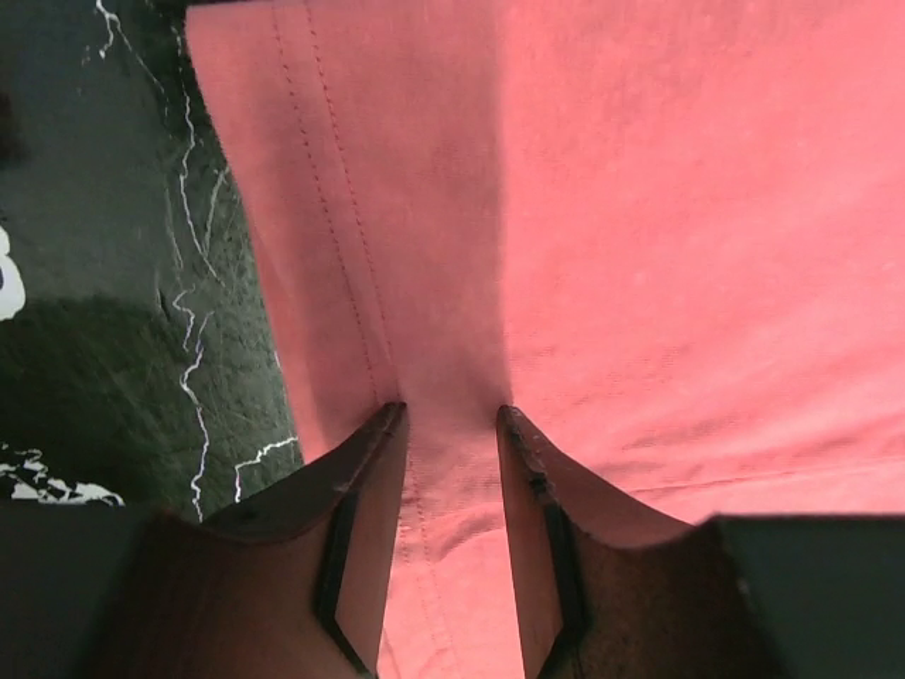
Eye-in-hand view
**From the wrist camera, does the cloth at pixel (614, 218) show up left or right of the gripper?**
The answer is right.

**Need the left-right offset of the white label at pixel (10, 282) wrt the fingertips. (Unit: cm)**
10.2 cm to the left.

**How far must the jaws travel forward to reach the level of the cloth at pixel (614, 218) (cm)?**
Something like 2.6 cm.

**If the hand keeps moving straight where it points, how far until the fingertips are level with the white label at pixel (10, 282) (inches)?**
Estimated 0.4 in.

